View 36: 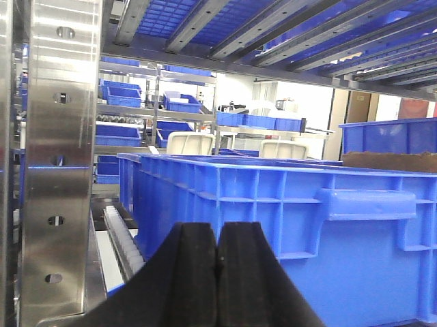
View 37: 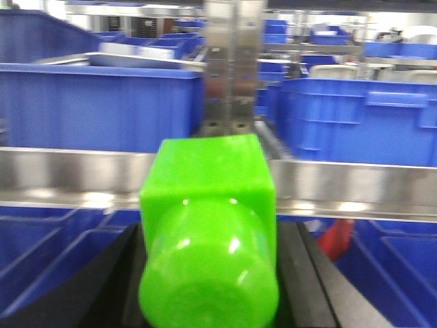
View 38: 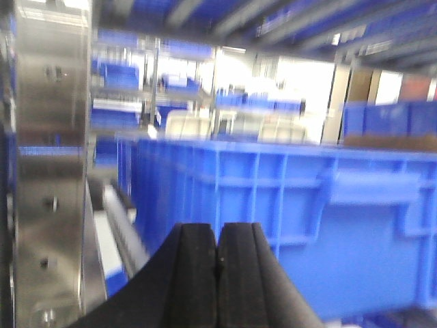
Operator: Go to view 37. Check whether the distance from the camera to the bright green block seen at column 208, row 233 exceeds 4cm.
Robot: yes
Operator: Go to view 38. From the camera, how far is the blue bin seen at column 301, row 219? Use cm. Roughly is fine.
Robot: 30cm
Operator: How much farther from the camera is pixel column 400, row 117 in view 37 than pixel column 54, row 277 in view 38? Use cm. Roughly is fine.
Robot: 31cm
